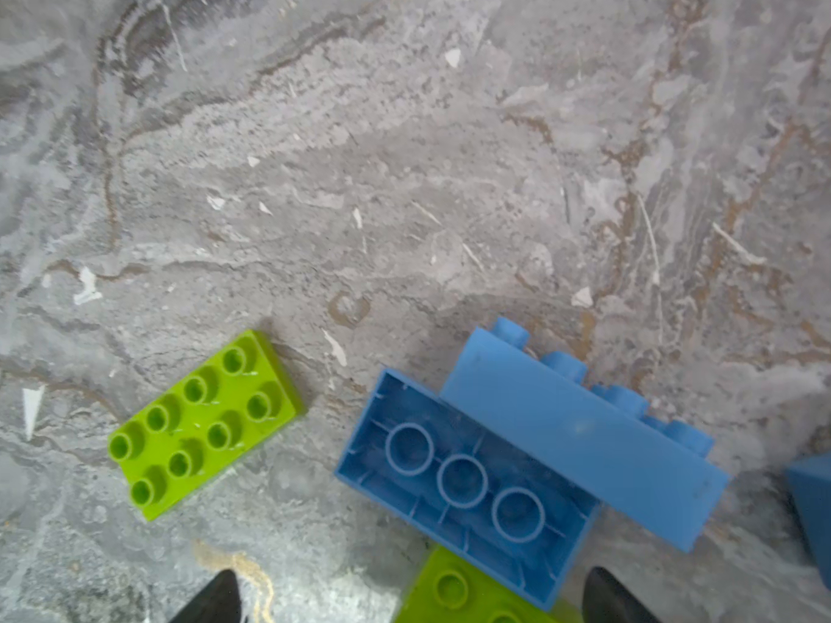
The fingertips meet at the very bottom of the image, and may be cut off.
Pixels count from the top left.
how far should the hand go to the side and up or down to be in front of the lime green lego located at (233, 400)
A) 6.3 cm to the right, 1.5 cm up
B) 6.3 cm to the left, 1.5 cm up
-> B
Give the along-axis distance from the fingertip plane to the blue lego located at (424, 461).
A) 2.6 cm
B) 3.7 cm
-> A
Tell me the horizontal and vertical moves to align the end effector with the blue lego located at (424, 461). Report lengths in cm.
-> 0.2 cm to the right, 1.5 cm up
